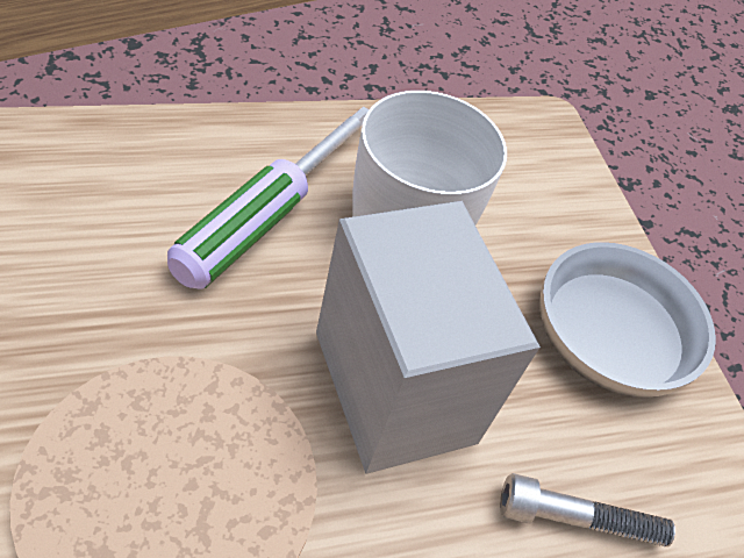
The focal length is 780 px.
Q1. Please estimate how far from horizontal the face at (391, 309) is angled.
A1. 0 deg

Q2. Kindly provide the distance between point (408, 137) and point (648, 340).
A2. 13.5 centimeters

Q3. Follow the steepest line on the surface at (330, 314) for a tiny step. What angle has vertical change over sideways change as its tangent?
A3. 90 deg

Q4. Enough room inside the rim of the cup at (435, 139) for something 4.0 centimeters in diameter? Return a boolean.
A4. true

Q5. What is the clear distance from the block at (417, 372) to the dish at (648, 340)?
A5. 4.3 centimeters

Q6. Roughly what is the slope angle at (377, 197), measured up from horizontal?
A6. 88 deg

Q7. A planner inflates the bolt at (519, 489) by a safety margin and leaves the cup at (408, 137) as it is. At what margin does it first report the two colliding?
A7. 9.6 centimeters

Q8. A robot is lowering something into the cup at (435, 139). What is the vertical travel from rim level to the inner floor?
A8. 5.0 centimeters

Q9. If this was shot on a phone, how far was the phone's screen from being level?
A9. 39 deg

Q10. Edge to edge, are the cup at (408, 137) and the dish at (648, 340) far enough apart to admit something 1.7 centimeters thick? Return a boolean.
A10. true

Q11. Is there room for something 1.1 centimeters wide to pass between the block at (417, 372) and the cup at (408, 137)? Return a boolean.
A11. true

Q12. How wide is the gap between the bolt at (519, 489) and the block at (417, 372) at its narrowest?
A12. 1.7 centimeters

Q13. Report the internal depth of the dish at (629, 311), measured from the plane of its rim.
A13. 1.4 centimeters

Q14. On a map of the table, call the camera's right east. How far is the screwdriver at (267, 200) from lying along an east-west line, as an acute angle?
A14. 56 deg

